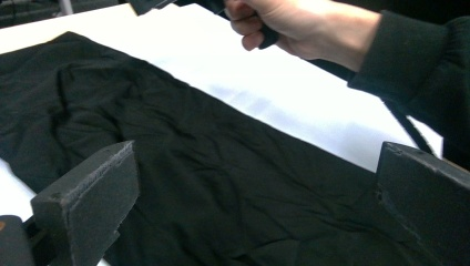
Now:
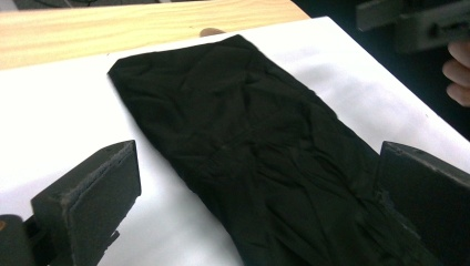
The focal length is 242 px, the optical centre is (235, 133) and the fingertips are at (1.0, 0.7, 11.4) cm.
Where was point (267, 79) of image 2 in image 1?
[100, 61]
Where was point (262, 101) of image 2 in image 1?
[86, 79]
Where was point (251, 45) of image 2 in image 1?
[82, 38]
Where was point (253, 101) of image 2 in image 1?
[78, 79]
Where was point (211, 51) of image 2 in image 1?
[40, 50]
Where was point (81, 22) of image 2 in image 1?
out of view
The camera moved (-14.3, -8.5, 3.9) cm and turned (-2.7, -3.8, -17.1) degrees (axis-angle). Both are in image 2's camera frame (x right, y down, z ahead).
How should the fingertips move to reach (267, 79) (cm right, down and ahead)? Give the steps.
Match in image 1: (100, 61)
Lens distortion: small
With the camera's turn undone = (100, 61) rotated by (2.7, 3.8, 17.1) degrees = (146, 17)
Shift in x = 146 - 267 = -121 px
Pixels from centre = 146 - 235 = -89 px
Depth = (focal length * move right - pixels from centre * move ahead) / shift = (242 * (-14.3) - (-89) * 3.9) / (-121) = (-3460.6 - (-347.1)) / (-121) = -3113.5 / (-121) = 25.7 cm
Right of the camera = (x - centre x) * depth / focal length = (267 - 235) * 25.7 / 242 = 3.4 cm
Down from the camera = (y - centre y) * depth / focal length = (79 - 133) * 25.7 / 242 = -5.7 cm
From the fingertips = (right, down, depth) - fingertips = (3.4, -5.7, 25.7) - (1.0, 0.7, 11.4) = (2.4, -6.4, 14.3) cm
Between the fingers? no
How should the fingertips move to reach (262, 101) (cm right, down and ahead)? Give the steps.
Match in image 1: (86, 79)
Lens distortion: small
With the camera's turn undone = (86, 79) rotated by (2.7, 3.8, 17.1) degrees = (128, 31)
Shift in x = 128 - 262 = -134 px
Pixels from centre = 128 - 235 = -107 px
Depth = (focal length * move right - pixels from centre * move ahead) / shift = (242 * (-14.3) - (-107) * 3.9) / (-134) = (-3460.6 - (-417.3)) / (-134) = -3043.3 / (-134) = 22.7 cm
Right of the camera = (x - centre x) * depth / focal length = (262 - 235) * 22.7 / 242 = 2.5 cm
Down from the camera = (y - centre y) * depth / focal length = (101 - 133) * 22.7 / 242 = -3.0 cm
From the fingertips = (right, down, depth) - fingertips = (2.5, -3.0, 22.7) - (1.0, 0.7, 11.4) = (1.5, -3.7, 11.3) cm
Between the fingers? no
